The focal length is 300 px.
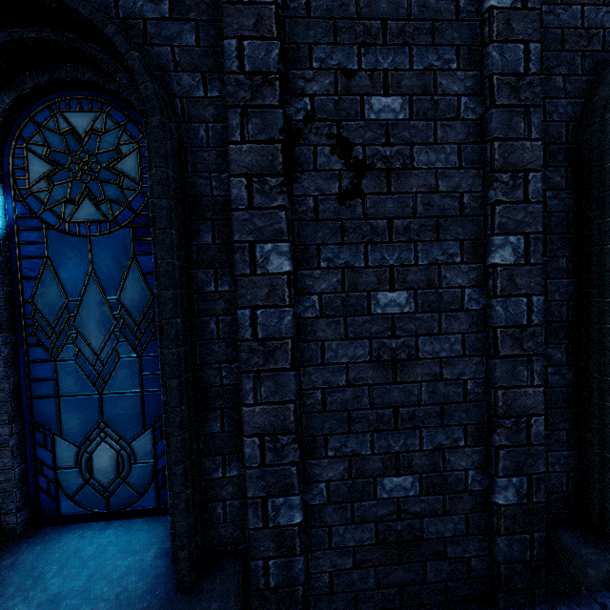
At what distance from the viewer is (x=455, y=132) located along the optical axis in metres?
2.40

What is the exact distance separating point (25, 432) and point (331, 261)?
119 inches

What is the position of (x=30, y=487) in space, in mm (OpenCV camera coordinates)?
(-2405, 1597, 2668)

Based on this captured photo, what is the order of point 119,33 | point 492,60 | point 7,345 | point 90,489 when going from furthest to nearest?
point 90,489, point 7,345, point 492,60, point 119,33

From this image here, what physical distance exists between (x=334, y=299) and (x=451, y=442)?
1.52 m

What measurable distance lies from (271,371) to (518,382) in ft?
6.49

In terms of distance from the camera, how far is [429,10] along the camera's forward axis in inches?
92.4

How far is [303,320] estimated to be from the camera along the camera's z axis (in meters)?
2.37

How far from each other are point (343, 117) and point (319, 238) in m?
0.94

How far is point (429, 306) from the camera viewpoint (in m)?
2.44

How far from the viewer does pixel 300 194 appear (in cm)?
233

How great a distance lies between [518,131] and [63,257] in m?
3.85

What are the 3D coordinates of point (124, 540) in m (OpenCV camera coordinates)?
(-1.50, 1.96, 2.53)

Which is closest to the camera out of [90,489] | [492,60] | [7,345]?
[492,60]

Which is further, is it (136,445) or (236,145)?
(136,445)

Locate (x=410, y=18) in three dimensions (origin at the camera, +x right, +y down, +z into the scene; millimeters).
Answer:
(807, -2195, 2338)

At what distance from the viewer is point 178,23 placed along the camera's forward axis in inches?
87.7

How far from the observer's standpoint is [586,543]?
2377 mm

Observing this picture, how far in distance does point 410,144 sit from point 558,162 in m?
1.23

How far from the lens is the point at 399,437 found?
8.09 ft

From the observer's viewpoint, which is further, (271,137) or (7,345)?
(7,345)

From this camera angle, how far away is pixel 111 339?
2668mm

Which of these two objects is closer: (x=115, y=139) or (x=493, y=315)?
(x=493, y=315)
